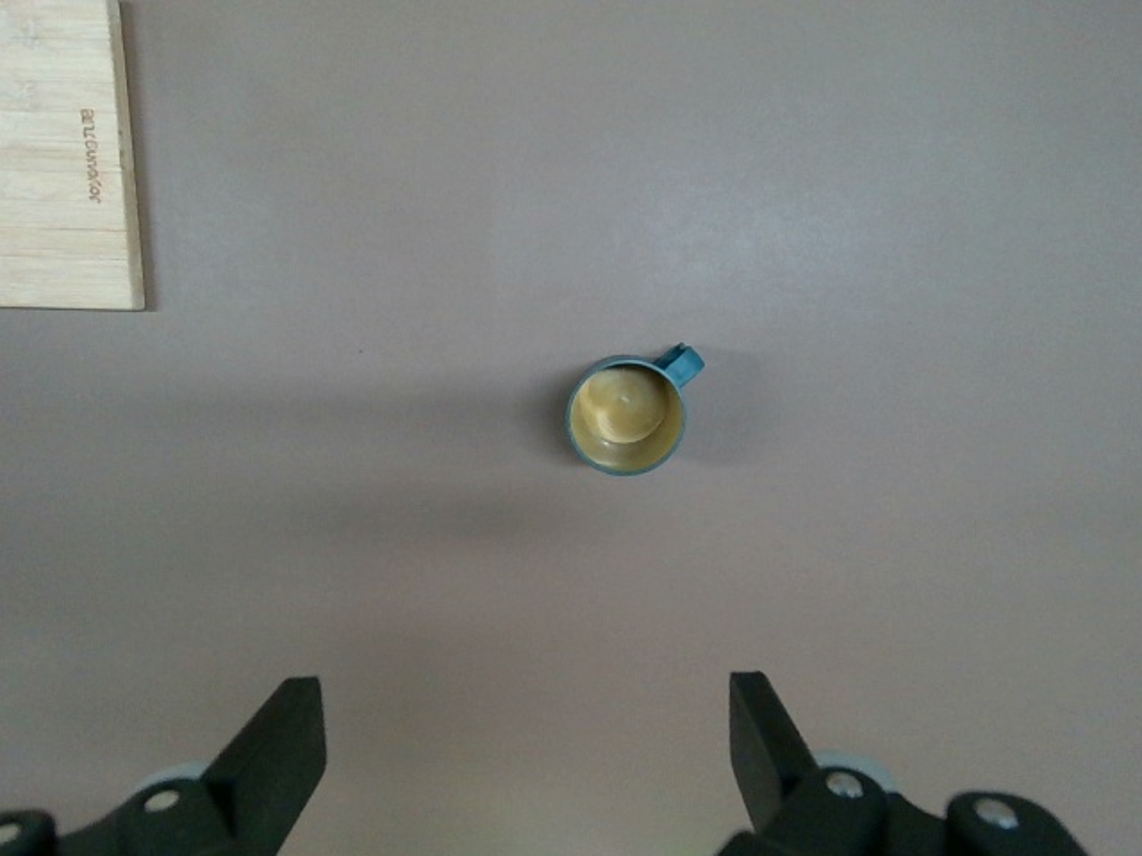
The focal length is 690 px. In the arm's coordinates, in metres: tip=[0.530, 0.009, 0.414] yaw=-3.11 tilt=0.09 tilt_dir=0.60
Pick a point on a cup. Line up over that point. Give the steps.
Cup: pixel (627, 414)
Spot straight below the gripper: (597, 419)
Offset right in the image ≈ 0.025 m
Offset up in the image ≈ 0.004 m
Image right, in the arm's axes = (cos(yaw), sin(yaw)) = (cos(-3.11), sin(-3.11)) = (-1.000, -0.032)
Image up, in the arm's axes = (-sin(yaw), cos(yaw)) = (0.032, -1.000)
Move = offset right × image right + offset up × image up = 0.025 × (-1.000, -0.032) + 0.004 × (0.032, -1.000) = (-0.025, -0.005) m
Target = tip + move = (0.530, 0.009) + (-0.025, -0.005) = (0.505, 0.004) m
Distance to move = √((-0.025)² + (-0.005)²) = 0.025 m
Lined up to begin with (within 0.02 m)? 0.025 ≥ 0.02, so no
